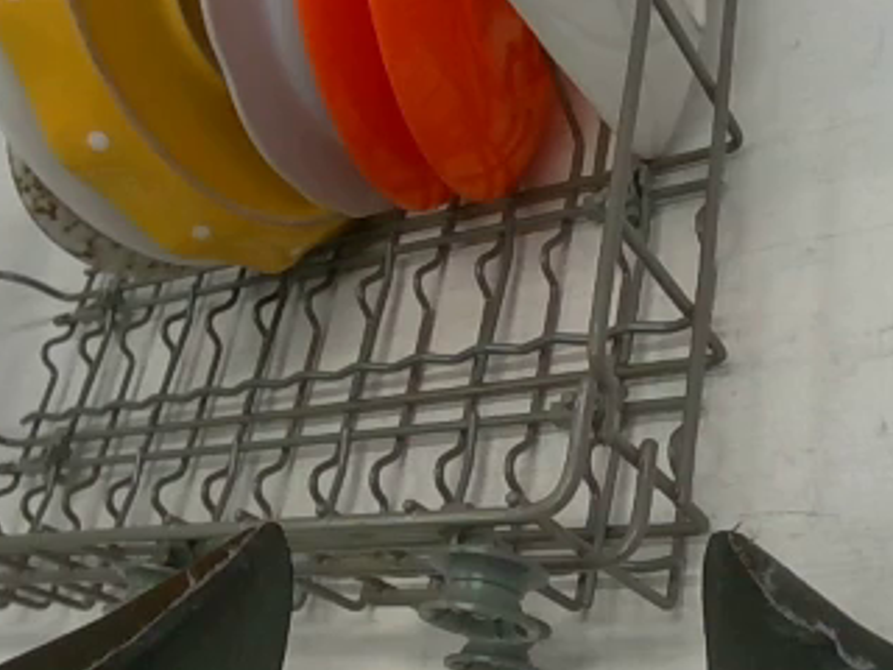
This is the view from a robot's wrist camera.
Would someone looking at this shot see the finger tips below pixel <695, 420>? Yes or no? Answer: Yes.
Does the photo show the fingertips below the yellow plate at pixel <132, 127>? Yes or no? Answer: Yes.
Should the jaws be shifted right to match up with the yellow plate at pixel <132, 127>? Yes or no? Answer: No.
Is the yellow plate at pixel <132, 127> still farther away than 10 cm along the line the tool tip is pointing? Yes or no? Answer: Yes.
